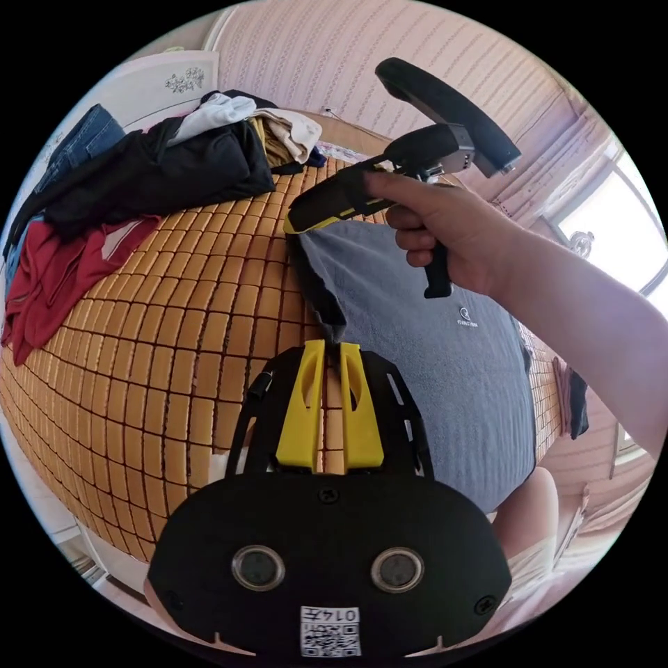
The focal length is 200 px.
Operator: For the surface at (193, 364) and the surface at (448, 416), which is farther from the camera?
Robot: the surface at (448, 416)
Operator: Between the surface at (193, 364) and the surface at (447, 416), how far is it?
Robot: 27.0 centimeters
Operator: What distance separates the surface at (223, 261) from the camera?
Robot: 18.1 centimeters
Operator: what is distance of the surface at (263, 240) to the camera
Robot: 20.6 centimeters
